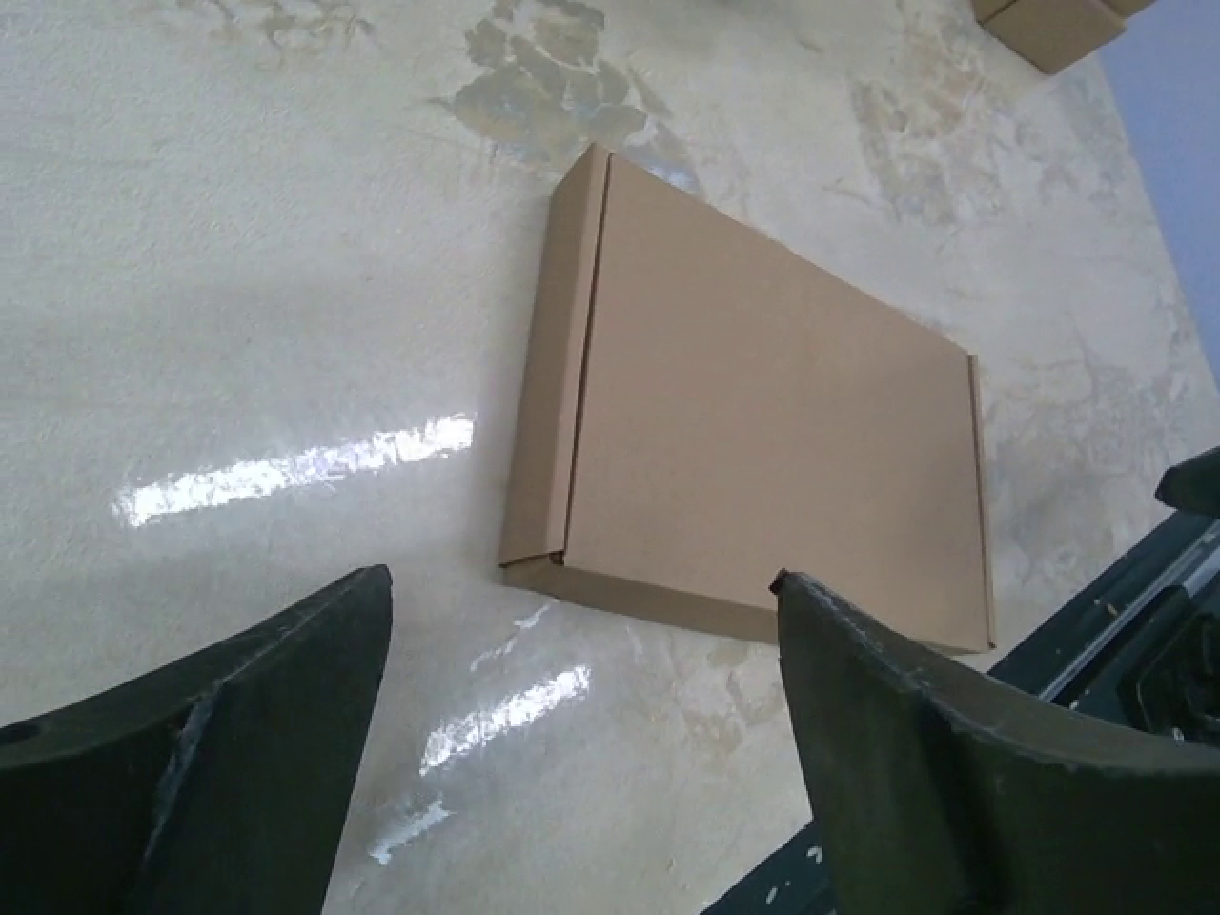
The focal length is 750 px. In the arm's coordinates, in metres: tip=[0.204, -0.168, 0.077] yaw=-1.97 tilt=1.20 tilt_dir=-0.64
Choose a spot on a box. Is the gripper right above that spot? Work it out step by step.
Box: pixel (734, 418)
Going straight down, the gripper lands at: (455, 613)
Gap right in the picture ≈ 0.076 m
Gap up in the picture ≈ 0.062 m
Picture right, in the arm's axes = (cos(yaw), sin(yaw)) = (cos(-1.97), sin(-1.97)) = (-0.389, -0.921)
Picture up, in the arm's axes = (-sin(yaw), cos(yaw)) = (0.921, -0.389)
Move = gap right × picture right + gap up × picture up = 0.076 × (-0.389, -0.921) + 0.062 × (0.921, -0.389) = (0.028, -0.094) m
Target = tip + move = (0.204, -0.168) + (0.028, -0.094) = (0.232, -0.262) m
Distance to move = √(0.028² + (-0.094)²) = 0.098 m
Lined up (within 0.02 m)? 0.098 ≥ 0.02, so no
